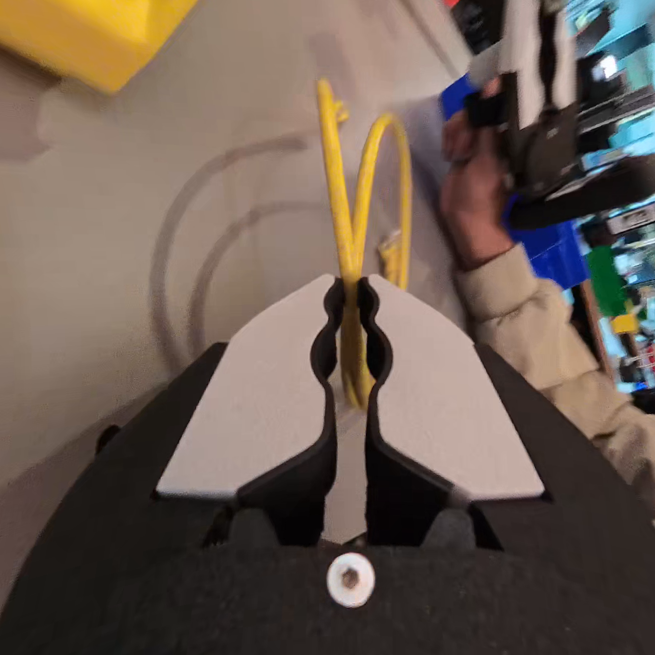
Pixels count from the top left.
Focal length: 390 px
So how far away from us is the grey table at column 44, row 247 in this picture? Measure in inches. Looks like 5.1 inches.
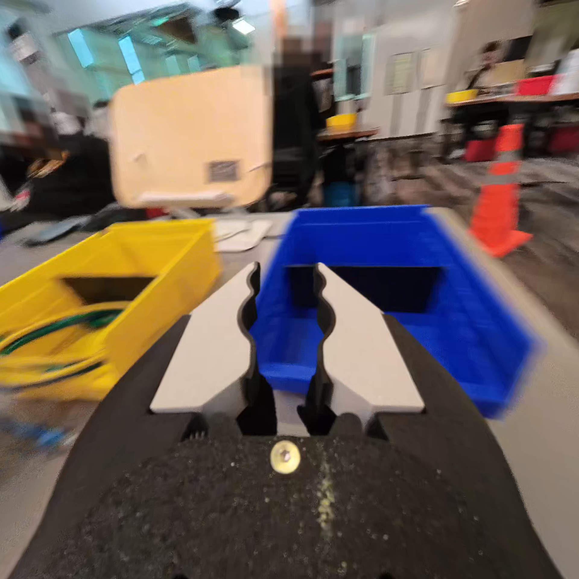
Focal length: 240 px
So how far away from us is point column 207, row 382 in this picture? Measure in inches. Looks like 2.7 inches.
